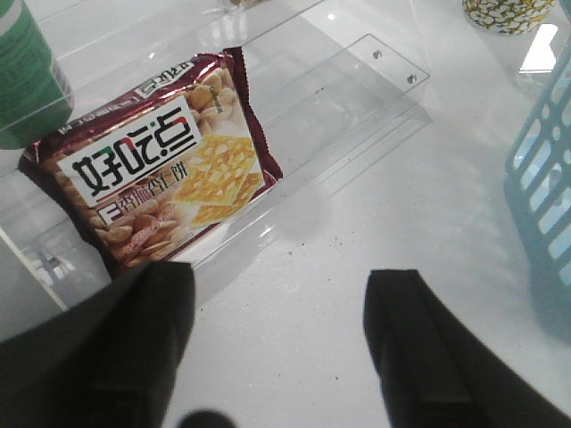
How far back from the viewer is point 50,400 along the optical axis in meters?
0.064

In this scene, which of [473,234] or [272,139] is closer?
[473,234]

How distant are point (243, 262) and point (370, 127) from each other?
178 mm

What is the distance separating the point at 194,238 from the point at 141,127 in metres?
0.101

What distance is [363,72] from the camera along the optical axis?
17.74 inches

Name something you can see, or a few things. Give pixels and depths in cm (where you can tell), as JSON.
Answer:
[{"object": "dark brown-red snack packet", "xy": [160, 160], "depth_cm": 27.1}, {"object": "green can", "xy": [27, 80], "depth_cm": 24.2}, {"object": "clear acrylic tray", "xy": [357, 99]}]

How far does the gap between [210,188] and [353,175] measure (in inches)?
5.36

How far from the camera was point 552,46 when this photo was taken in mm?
467

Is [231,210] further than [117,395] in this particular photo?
Yes

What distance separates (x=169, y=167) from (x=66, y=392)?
220 millimetres

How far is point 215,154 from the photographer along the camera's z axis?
298mm

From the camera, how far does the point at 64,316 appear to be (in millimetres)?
82

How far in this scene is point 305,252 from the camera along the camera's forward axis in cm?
34.5

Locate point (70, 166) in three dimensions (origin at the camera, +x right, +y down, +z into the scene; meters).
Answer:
(-0.118, -0.015, 0.241)

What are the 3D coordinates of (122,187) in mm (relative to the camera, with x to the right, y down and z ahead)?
(-98, -4, 264)

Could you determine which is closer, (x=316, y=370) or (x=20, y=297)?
(x=316, y=370)

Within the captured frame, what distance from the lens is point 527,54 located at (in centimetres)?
46.1

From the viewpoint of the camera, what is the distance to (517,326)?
31.4cm
